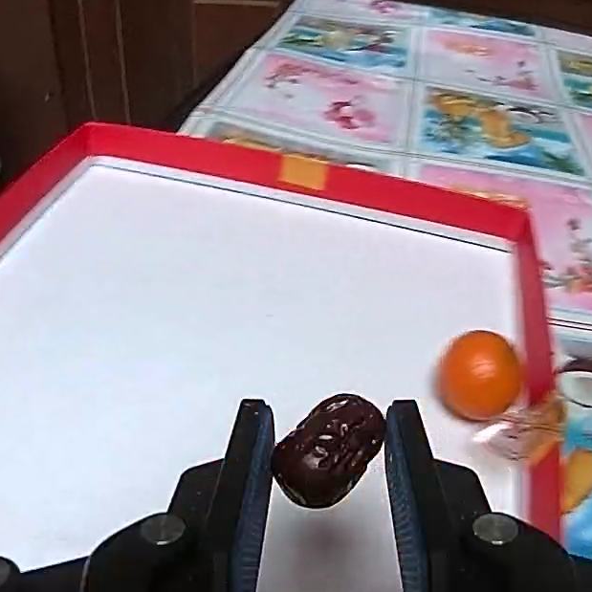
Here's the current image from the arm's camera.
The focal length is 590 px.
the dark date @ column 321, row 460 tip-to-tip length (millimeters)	27
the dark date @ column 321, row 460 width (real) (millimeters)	17
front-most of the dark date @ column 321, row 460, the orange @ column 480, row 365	dark date
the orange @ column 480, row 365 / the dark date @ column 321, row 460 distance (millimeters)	114
